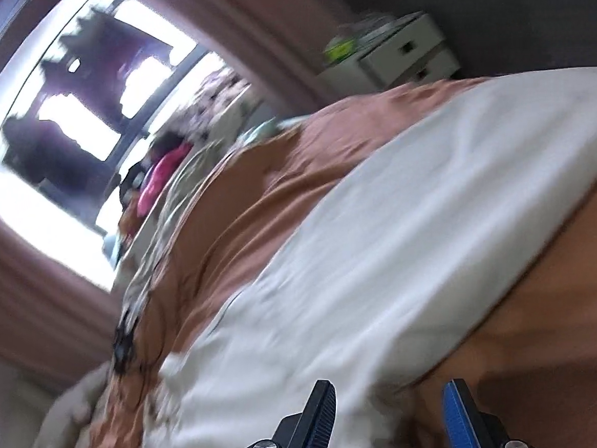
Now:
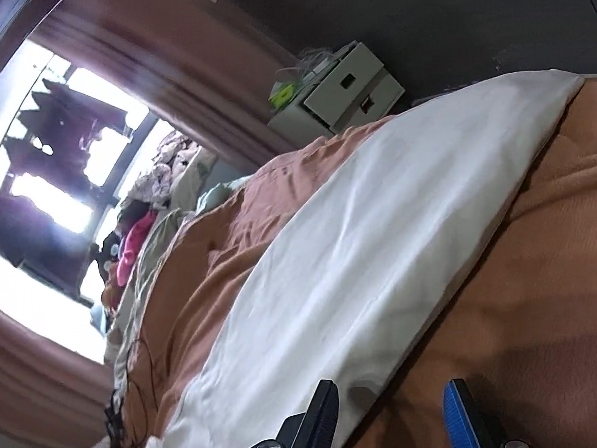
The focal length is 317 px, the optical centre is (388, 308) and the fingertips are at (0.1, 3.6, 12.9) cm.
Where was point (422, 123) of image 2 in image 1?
[529, 85]
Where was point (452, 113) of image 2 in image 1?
[558, 84]
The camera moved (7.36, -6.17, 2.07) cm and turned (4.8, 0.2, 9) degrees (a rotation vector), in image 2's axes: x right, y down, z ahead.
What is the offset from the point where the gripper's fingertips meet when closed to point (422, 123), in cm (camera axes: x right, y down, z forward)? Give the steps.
In image 1: (529, 85)
Lens distortion: too large to triangulate
Depth by eye ≈ 22.6 cm
Right of the camera ≈ 2.7 cm
Down from the camera ≈ -15.2 cm
From the fingertips = (right, down, depth) − fingertips = (2.7, -15.2, 22.6) − (0.1, 3.6, 12.9) = (2.6, -18.8, 9.7) cm
Between the fingers? no
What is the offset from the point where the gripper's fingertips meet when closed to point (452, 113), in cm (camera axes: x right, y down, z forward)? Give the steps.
In image 1: (558, 84)
Lens distortion: too large to triangulate
Depth by eye ≈ 20.0 cm
Right of the camera ≈ 4.8 cm
Down from the camera ≈ -14.6 cm
From the fingertips = (right, down, depth) − fingertips = (4.8, -14.6, 20.0) − (0.1, 3.6, 12.9) = (4.7, -18.2, 7.1) cm
Between the fingers? no
